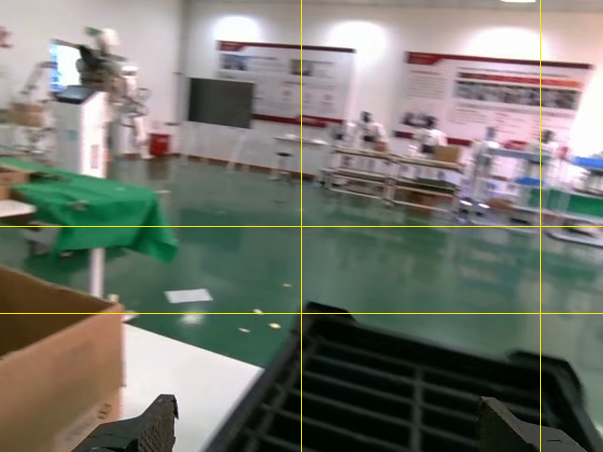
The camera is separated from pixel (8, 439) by 0.40 m.
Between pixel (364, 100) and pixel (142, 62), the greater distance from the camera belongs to pixel (142, 62).
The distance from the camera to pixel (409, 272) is 3.63 m.
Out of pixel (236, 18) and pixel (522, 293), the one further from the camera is pixel (236, 18).
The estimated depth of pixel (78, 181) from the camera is 2.05 m.
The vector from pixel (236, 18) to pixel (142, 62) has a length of 1.99 m.
